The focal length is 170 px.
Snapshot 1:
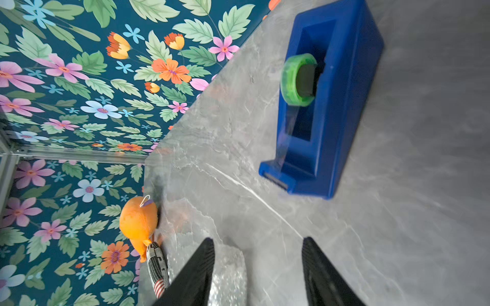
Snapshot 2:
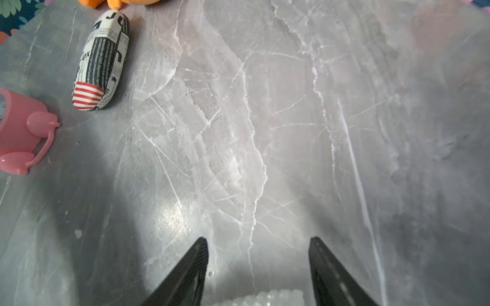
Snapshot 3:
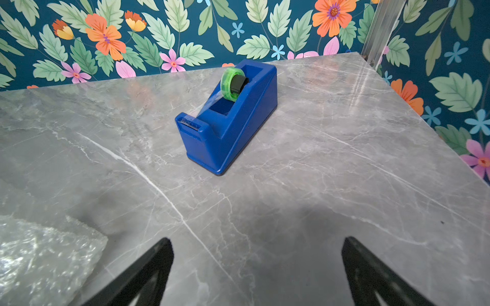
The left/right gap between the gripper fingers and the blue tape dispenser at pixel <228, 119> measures 0.029 m left.
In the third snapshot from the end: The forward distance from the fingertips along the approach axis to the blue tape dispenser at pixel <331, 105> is 0.070 m.
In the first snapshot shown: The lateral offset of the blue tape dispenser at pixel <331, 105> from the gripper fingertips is 0.060 m right.
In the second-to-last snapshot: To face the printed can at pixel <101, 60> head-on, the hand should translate 0.217 m left and 0.084 m up.
